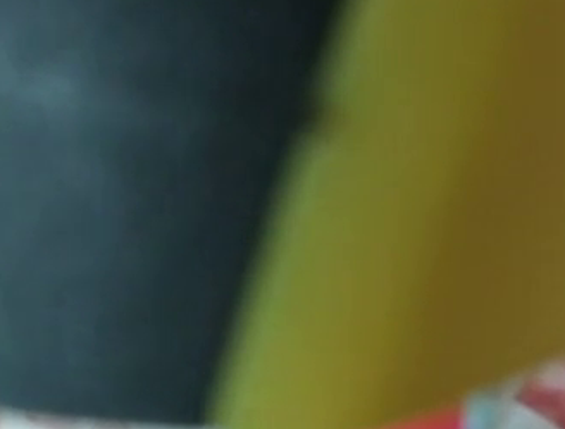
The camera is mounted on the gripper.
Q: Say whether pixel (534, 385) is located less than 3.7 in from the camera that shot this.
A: nope
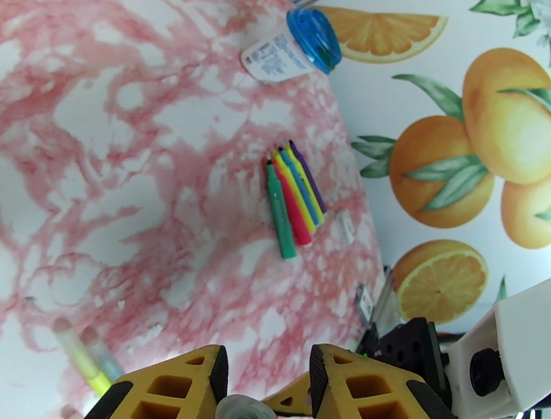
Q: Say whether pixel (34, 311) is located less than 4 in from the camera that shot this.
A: nope
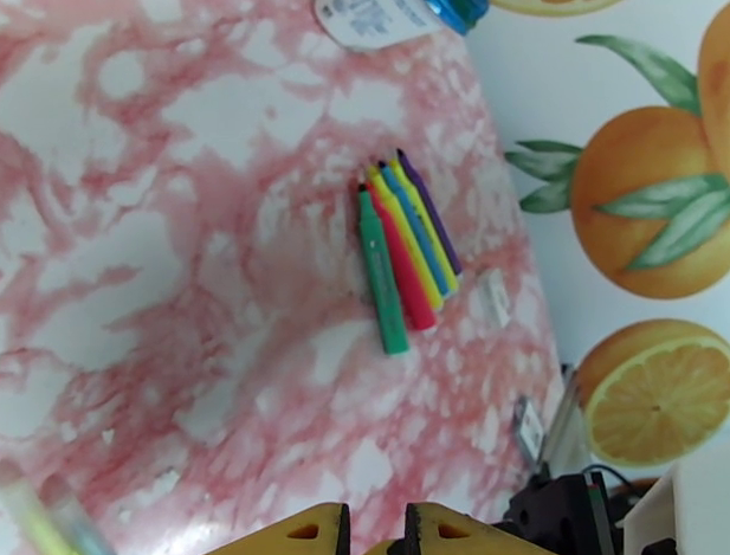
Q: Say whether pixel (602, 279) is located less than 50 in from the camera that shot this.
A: yep
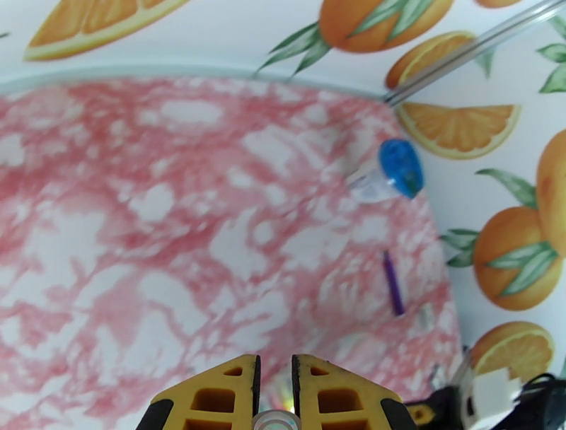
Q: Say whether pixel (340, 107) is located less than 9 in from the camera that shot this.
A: nope
